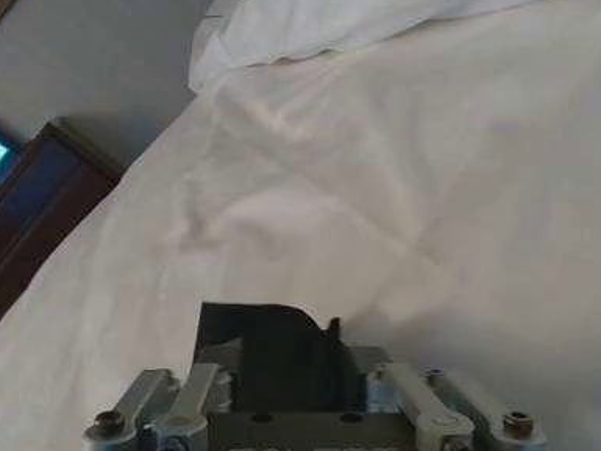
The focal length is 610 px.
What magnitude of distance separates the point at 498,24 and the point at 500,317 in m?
0.21

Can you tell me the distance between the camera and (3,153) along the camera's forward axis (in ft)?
10.04

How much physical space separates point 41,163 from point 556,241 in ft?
9.20

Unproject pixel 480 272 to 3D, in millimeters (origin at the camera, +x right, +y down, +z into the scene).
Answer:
(66, 17, 230)

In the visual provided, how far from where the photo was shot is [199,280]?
18.16 inches

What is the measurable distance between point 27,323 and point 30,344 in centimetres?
15.7

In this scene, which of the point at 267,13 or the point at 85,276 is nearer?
the point at 267,13

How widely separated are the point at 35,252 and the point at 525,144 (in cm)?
285.1

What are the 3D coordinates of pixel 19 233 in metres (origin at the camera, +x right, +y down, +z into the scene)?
(-1.293, 0.036, 2.737)

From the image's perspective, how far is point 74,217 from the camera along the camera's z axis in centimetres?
279.9

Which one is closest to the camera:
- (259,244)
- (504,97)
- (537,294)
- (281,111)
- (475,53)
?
(537,294)

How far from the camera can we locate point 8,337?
101.2 centimetres

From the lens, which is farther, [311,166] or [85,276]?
[85,276]

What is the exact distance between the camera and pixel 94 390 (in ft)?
1.57

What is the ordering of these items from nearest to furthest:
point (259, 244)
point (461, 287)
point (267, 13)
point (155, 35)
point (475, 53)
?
1. point (461, 287)
2. point (475, 53)
3. point (259, 244)
4. point (267, 13)
5. point (155, 35)

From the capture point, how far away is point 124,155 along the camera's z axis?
3261mm

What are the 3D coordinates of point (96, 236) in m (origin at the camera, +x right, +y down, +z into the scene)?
(-0.352, 0.019, 1.032)

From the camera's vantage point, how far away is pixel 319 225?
37.6cm

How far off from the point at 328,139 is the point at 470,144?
163 mm

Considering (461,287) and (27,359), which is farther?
(27,359)

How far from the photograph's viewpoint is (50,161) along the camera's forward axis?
270.9cm

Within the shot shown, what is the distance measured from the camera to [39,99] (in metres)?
3.09

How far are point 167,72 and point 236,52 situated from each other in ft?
8.28
